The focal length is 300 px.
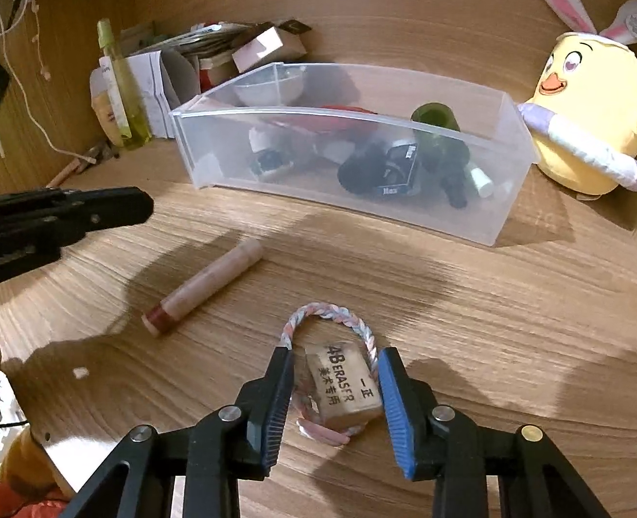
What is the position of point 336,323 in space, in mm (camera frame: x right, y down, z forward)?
(9, 33, 151)

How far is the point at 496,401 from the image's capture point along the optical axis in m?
0.11

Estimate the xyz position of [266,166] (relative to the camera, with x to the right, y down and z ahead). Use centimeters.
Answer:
(-3.8, -6.9, 21.2)

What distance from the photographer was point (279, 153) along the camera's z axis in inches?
7.82

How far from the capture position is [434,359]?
132mm

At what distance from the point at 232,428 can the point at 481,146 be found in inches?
6.48

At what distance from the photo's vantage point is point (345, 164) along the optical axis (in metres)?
0.18

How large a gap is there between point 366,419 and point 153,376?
0.371 ft

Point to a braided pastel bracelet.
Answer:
[327,315]

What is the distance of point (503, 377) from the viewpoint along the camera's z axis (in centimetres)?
12.0

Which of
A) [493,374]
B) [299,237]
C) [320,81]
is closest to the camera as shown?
[493,374]

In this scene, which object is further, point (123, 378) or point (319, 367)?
point (123, 378)

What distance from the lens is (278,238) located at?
0.655 ft

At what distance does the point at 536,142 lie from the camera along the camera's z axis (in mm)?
212

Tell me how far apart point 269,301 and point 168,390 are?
7.5 centimetres

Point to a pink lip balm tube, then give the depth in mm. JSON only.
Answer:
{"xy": [205, 288], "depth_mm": 162}

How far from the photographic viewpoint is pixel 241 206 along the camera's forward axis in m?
0.23

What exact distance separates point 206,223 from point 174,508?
0.19m

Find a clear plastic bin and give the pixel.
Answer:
(339, 203)

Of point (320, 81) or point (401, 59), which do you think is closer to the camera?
point (320, 81)
